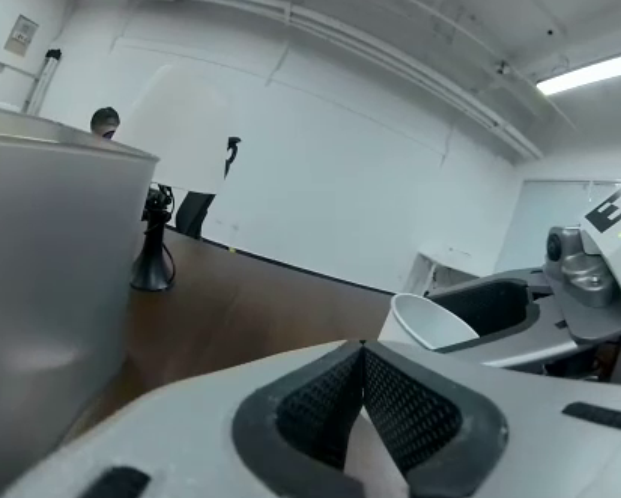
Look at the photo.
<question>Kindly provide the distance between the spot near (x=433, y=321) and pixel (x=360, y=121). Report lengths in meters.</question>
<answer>Roughly 2.9 m</answer>
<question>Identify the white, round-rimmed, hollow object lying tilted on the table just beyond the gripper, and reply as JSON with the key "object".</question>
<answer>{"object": "cup"}</answer>
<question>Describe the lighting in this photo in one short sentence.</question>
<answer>The room is evenly lit, with a bright fluorescent-style light on the ceiling.</answer>
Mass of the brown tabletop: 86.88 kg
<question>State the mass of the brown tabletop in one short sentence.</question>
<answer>The brown tabletop has a mass of 86.88 kg.</answer>
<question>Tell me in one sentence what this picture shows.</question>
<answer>A wide-angle view over a gripper with black textured fingers shows a brown table with a white cup and a large translucent grey bin, in a white-walled room with another robotic device on the right and a person partly hidden in the background.</answer>
